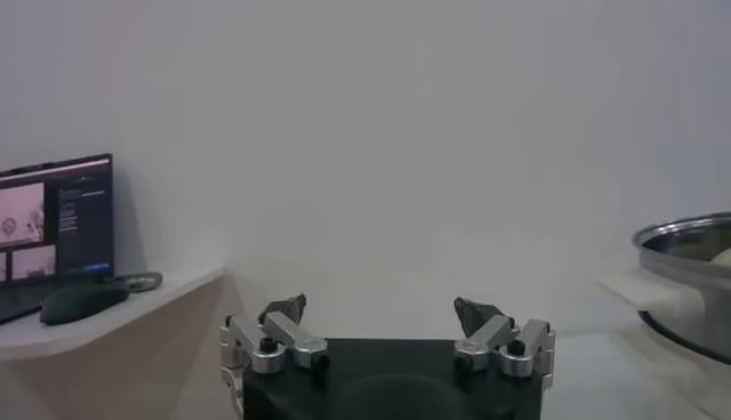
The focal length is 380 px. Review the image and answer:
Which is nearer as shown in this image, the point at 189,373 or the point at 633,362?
the point at 633,362

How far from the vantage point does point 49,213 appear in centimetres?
76.2

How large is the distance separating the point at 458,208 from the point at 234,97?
482 mm

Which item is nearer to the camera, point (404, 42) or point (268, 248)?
point (404, 42)

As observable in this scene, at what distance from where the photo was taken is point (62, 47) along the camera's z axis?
31.19 inches

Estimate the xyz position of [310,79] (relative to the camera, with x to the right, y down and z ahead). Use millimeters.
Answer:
(-108, -250, 710)

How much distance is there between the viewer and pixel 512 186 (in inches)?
26.10

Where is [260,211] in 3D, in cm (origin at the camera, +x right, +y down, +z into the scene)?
(-21.0, 0.0, 74.2)

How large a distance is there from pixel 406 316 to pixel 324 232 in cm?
22.1

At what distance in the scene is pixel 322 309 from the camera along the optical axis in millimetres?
734

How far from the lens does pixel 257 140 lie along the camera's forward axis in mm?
734

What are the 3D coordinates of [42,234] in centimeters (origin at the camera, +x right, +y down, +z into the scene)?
(-66.3, 4.7, 76.0)

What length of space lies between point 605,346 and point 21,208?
3.730ft

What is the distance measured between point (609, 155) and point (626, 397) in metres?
0.379

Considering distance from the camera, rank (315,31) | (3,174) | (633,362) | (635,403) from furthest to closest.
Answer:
1. (3,174)
2. (315,31)
3. (635,403)
4. (633,362)

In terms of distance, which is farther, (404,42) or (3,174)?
(3,174)

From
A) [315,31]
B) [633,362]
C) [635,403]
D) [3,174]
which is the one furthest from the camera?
[3,174]

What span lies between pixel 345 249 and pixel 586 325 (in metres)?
0.450

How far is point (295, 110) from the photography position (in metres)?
0.718

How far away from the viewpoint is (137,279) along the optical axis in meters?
0.600

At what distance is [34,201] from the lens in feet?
2.524

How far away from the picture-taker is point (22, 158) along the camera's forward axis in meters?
0.824

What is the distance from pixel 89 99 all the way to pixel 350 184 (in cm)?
59.3
